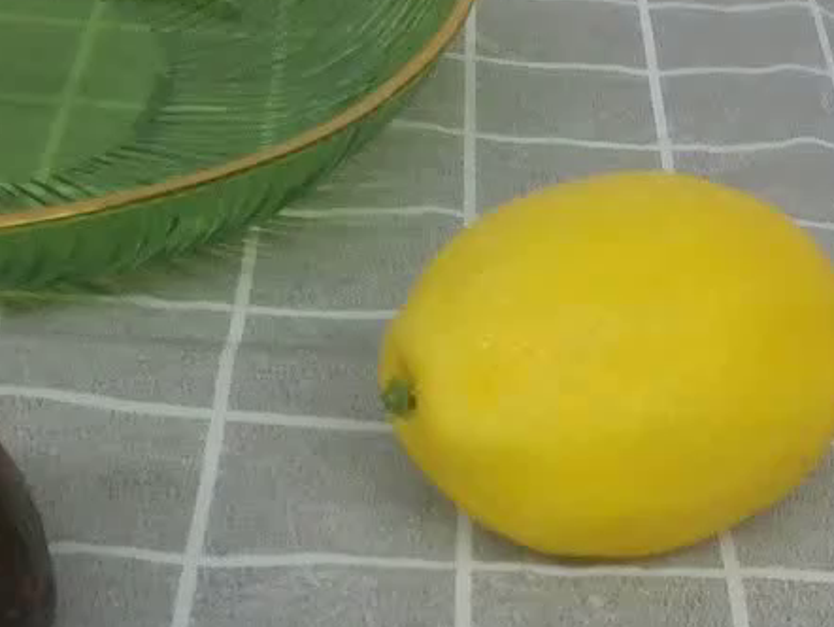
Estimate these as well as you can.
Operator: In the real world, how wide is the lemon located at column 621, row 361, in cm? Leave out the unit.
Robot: 8
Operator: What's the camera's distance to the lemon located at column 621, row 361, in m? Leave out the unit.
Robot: 0.27
